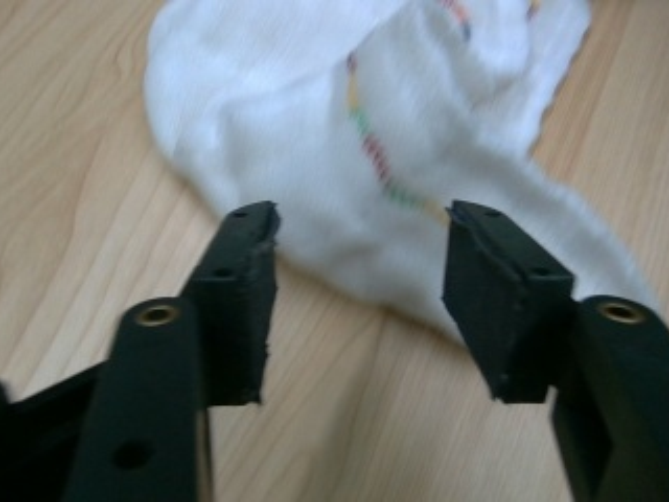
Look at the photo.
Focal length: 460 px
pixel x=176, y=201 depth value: 17.4 cm
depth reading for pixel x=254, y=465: 13.4 cm
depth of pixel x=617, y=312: 7.3 cm
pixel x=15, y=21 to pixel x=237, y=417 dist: 22.2 cm
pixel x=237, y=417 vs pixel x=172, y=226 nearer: Pixel x=237, y=417
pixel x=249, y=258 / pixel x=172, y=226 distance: 10.1 cm
